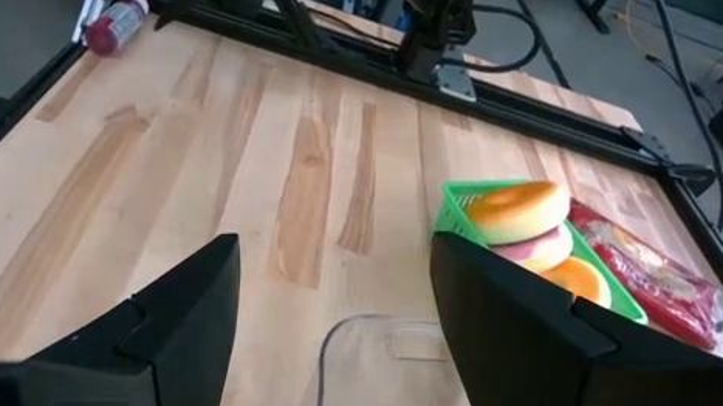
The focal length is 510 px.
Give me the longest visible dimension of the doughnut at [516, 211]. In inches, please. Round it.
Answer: Around 3 in.
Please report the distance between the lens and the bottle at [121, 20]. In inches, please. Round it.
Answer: Around 20 in.
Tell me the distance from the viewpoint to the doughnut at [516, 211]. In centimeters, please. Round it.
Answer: Around 40 cm.
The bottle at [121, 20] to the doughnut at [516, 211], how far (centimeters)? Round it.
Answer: Around 42 cm.
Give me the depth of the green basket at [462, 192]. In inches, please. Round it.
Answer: Around 17 in.
